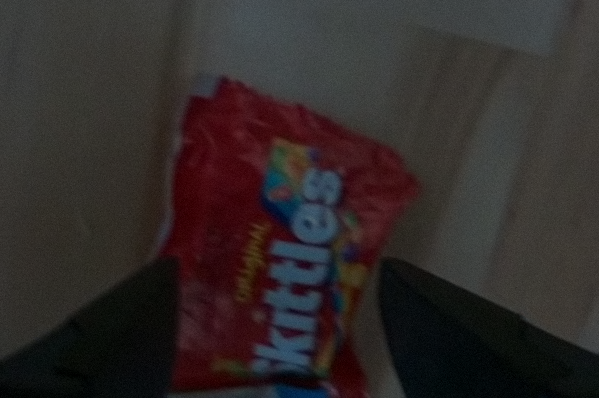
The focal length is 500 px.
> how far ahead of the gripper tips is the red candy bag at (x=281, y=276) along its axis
approx. 0.6 cm
